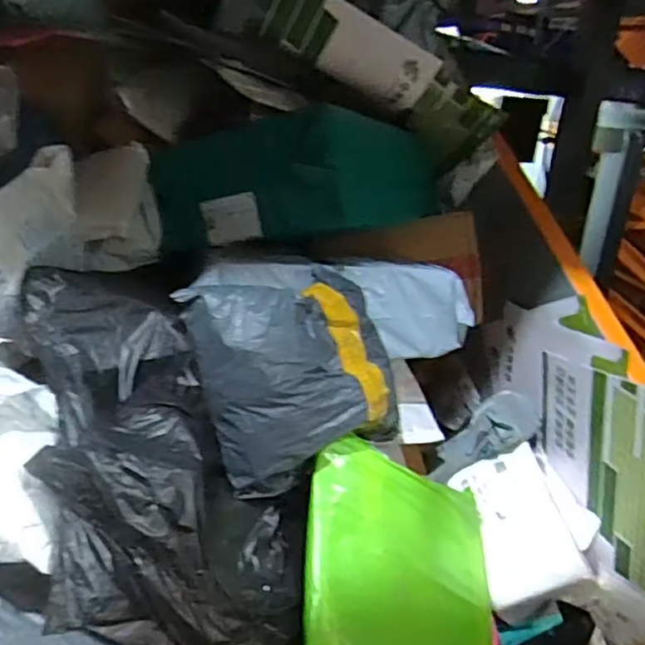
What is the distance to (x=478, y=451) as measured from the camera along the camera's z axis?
2.542ft

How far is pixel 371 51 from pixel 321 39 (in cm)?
6.2

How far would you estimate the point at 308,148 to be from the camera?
2.231 feet

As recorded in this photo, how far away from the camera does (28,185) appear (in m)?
0.59

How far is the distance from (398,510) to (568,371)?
0.31 meters

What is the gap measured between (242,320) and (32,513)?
0.21 m

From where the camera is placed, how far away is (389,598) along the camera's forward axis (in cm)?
56.5

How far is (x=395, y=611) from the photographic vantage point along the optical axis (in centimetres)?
56.5

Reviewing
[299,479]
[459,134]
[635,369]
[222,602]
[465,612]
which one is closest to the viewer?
[222,602]

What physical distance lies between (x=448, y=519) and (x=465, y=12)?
1.70 m

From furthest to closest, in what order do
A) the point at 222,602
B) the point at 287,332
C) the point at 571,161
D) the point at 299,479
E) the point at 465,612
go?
the point at 571,161
the point at 465,612
the point at 299,479
the point at 287,332
the point at 222,602

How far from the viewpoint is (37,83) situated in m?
0.81

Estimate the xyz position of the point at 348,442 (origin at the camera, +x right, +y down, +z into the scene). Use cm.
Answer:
(2.5, 11.3, 60.1)

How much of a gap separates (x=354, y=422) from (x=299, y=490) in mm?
83

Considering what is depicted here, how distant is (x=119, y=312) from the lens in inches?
23.20

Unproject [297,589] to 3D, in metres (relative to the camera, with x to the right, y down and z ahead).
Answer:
(-0.021, 0.226, 0.538)

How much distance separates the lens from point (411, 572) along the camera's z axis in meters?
0.60

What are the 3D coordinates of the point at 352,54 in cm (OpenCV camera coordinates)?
(3.5, -31.6, 75.1)

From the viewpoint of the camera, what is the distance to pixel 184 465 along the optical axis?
1.542ft

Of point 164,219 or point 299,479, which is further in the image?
point 164,219

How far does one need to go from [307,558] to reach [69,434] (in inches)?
8.69

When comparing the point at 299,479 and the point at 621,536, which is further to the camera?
the point at 621,536

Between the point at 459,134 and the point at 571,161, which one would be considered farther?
the point at 571,161
